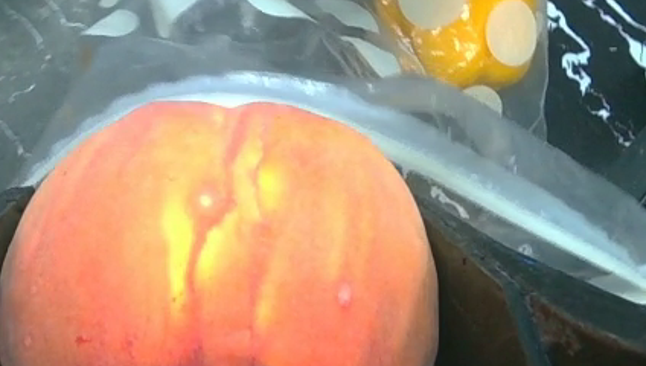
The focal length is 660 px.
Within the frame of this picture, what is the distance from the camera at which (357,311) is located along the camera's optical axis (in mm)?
99

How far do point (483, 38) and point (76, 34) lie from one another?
0.195m

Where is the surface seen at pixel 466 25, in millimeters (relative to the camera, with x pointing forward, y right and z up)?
(294, 62, 69)

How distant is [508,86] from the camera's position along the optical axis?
1.029 ft

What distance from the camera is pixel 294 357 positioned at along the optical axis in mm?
93

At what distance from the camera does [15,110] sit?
11.90 inches

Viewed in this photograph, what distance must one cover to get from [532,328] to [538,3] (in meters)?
0.252

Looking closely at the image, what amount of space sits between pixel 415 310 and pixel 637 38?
340mm

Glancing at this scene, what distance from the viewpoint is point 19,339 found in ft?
0.315

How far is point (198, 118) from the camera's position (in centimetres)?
11.2

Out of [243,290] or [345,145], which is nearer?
[243,290]

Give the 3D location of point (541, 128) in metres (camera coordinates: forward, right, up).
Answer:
(0.362, 0.112, 0.029)

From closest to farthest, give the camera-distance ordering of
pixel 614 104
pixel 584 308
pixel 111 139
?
1. pixel 584 308
2. pixel 111 139
3. pixel 614 104

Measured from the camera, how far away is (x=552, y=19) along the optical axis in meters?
0.381

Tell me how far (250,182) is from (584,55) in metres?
0.325

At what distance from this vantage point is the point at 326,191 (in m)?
0.106

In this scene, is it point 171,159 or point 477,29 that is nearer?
point 171,159

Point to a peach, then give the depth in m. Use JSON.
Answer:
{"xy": [218, 290], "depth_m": 0.094}
